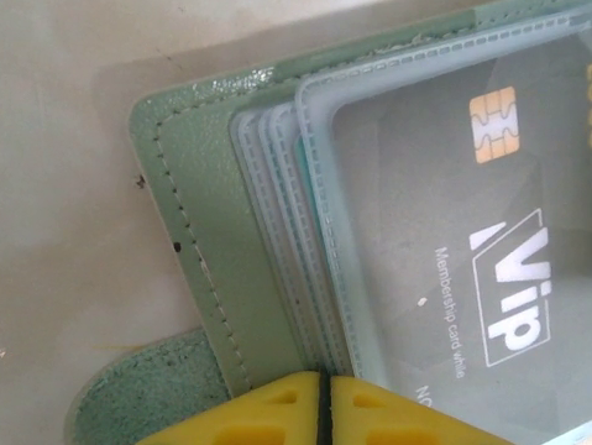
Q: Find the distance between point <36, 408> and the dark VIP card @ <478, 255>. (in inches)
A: 3.2in
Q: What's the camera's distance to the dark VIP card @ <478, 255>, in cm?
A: 8.6cm
